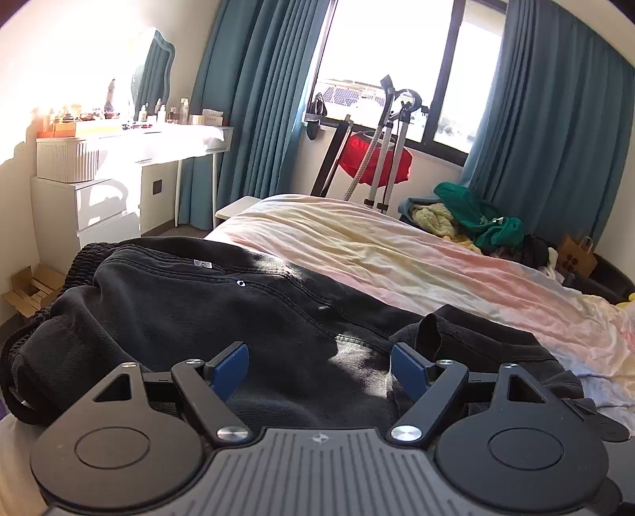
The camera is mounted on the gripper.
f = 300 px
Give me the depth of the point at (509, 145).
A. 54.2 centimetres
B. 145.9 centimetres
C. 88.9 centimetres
B
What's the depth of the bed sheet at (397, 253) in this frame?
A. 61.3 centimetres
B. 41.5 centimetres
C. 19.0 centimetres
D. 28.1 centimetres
A
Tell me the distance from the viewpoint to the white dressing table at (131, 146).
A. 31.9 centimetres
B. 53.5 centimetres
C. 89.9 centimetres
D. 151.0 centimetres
C
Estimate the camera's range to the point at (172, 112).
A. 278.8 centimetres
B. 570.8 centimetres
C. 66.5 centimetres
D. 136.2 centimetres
D
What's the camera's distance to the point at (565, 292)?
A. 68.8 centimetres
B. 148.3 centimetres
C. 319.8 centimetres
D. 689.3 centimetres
A
